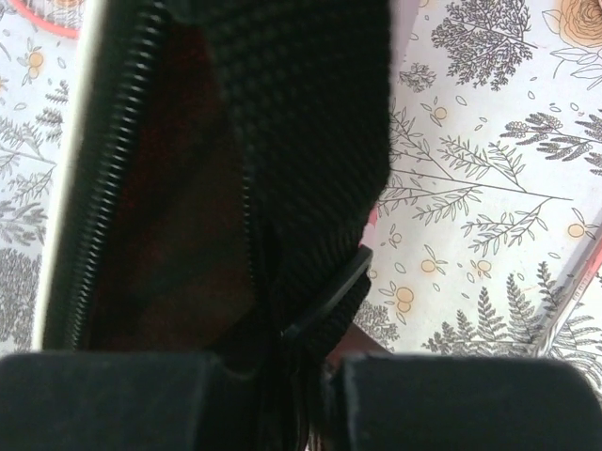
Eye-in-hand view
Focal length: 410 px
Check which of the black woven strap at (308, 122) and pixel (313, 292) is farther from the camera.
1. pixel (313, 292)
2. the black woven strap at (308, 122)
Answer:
1.
